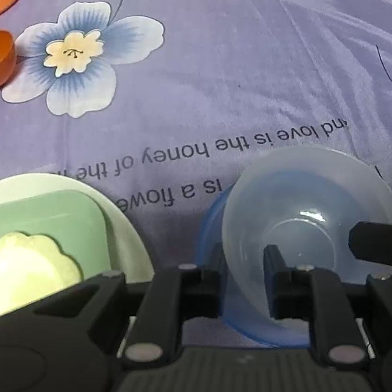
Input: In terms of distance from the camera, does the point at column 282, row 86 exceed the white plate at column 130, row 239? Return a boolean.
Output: true
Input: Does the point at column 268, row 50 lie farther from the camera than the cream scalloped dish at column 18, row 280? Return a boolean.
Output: true
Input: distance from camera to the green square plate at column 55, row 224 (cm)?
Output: roughly 22.3 centimeters
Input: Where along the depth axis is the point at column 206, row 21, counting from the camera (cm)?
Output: roughly 32.7 centimeters
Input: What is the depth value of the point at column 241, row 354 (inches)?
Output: roughly 2.5 inches
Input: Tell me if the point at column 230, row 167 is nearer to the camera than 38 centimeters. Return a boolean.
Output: true
